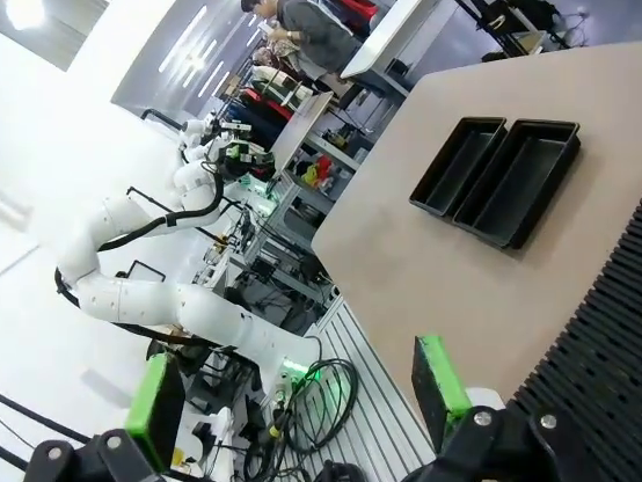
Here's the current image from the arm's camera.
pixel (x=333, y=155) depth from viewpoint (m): 2.62
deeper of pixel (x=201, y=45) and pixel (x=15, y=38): pixel (x=201, y=45)
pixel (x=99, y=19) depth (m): 3.37
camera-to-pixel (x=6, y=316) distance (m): 2.66
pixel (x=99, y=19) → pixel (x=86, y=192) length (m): 1.79
